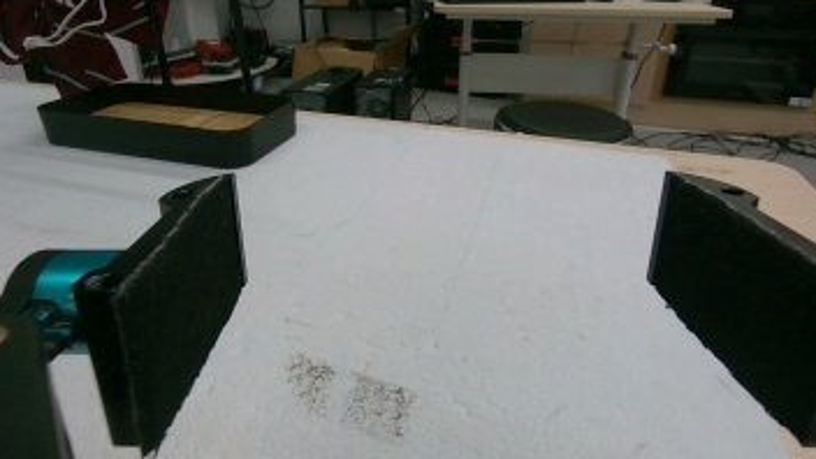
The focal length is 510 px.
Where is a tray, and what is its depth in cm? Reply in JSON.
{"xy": [191, 135], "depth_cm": 36.8}
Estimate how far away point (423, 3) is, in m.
2.864
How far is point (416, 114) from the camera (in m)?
2.595
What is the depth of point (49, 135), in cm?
41.0
